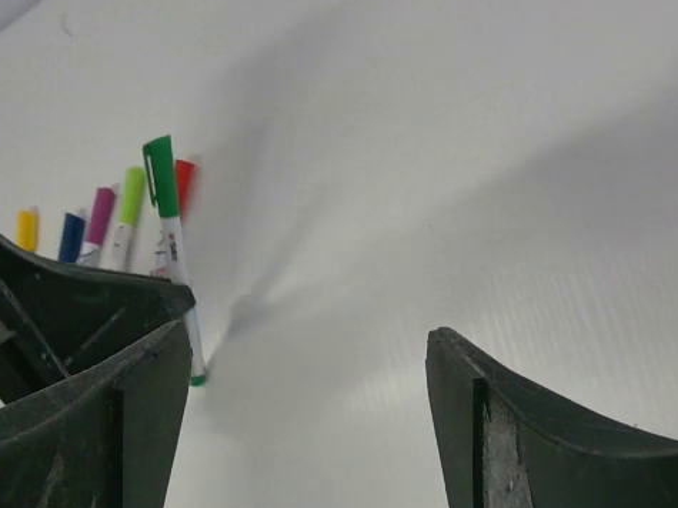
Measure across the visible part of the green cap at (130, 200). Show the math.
Actual size ~ 4.1 cm
Opposite edges: (126, 223), (137, 168)
Apparent size = sqrt((137 - 126)**2 + (223 - 168)**2) = 56 px
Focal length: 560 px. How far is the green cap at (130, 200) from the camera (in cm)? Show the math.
Distance = focal length * actual size / apparent size = 560 * 4.1 / 56 = 41.0 cm
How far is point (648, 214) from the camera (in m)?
0.235
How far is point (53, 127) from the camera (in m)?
0.473
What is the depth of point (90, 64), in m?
0.471
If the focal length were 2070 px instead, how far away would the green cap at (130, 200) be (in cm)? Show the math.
Distance = focal length * actual size / apparent size = 2070 * 4.1 / 56 = 151.6 cm
